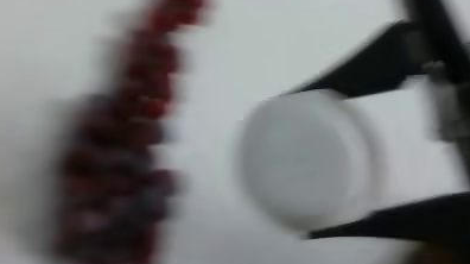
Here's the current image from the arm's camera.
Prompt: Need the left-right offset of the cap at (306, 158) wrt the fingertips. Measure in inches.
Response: Best guess: 1.6 inches right.

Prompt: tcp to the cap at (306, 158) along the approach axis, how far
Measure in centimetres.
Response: 9.6 centimetres forward.

